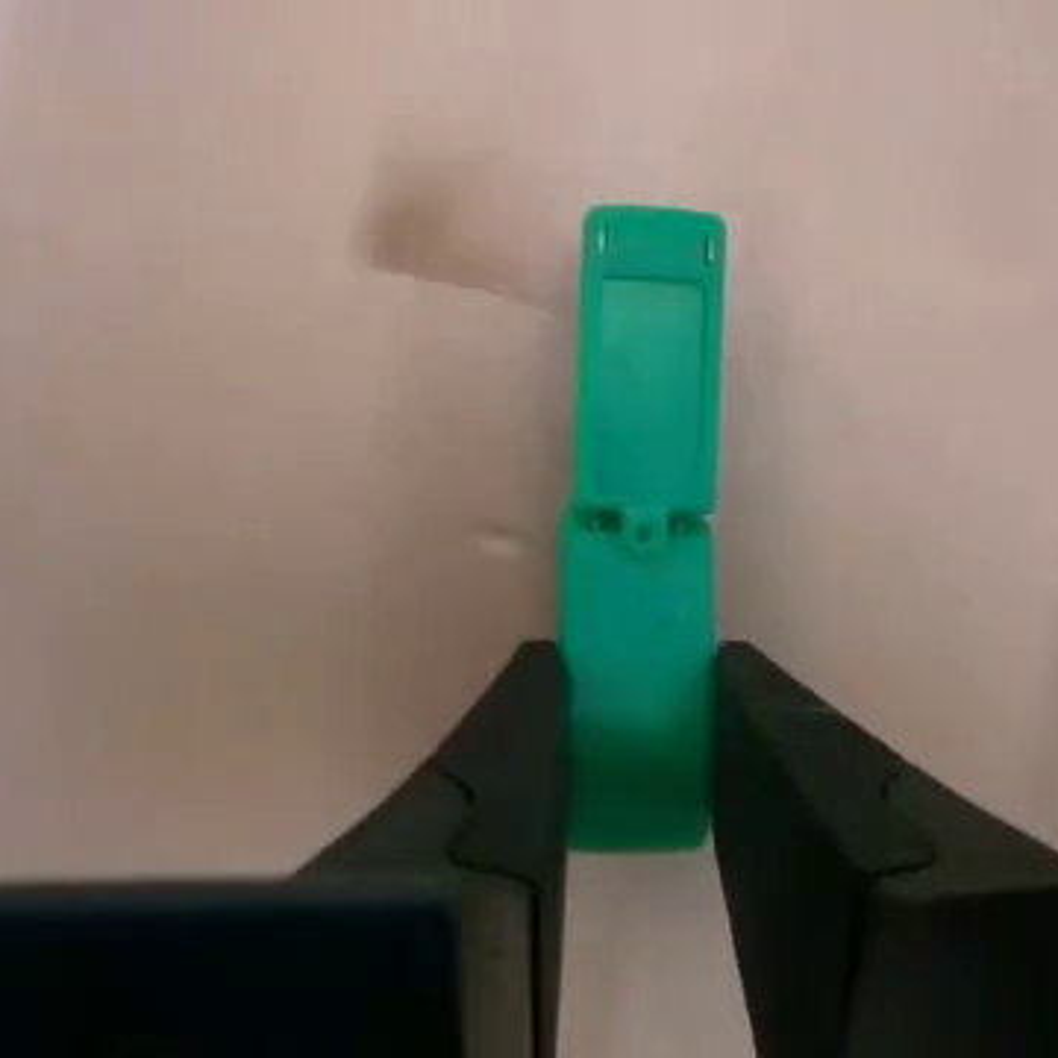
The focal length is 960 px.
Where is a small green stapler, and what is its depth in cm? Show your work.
Position in the image: (642, 383)
Endpoints: (631, 849), (648, 205)
Apparent span = sqrt((648 - 631)^2 + (849 - 205)^2) = 644 px
Actual span ≈ 6.7 cm
Distance from the camera = focal length * actual span / apparent span = 960 * 6.7 / 644 = 10.0 cm
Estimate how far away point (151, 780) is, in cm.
11.8
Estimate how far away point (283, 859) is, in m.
0.119
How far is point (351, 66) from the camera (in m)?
0.113
